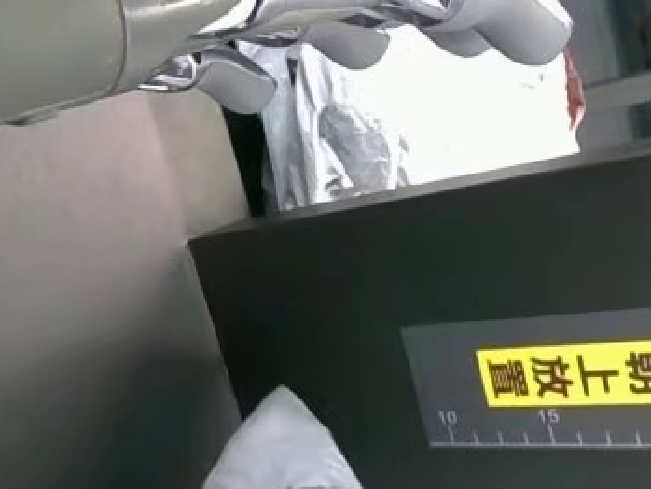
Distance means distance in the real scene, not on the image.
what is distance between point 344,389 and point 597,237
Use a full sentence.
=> The segment joining point 344,389 and point 597,237 has a length of 112 millimetres.
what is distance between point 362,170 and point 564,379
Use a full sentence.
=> The segment joining point 362,170 and point 564,379 has a length of 143 millimetres.
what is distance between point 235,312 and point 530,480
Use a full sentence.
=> The segment joining point 235,312 and point 530,480 has a length of 127 millimetres.
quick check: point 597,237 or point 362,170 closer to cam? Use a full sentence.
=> Checking point 597,237 against point 362,170, the one with less depth is point 597,237.
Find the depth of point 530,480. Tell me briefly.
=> Point 530,480 lies at roughly 262 millimetres from the camera.
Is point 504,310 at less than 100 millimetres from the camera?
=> nope
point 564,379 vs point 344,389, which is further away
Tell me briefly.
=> For point 564,379 versus point 344,389, the deeper object is point 344,389.
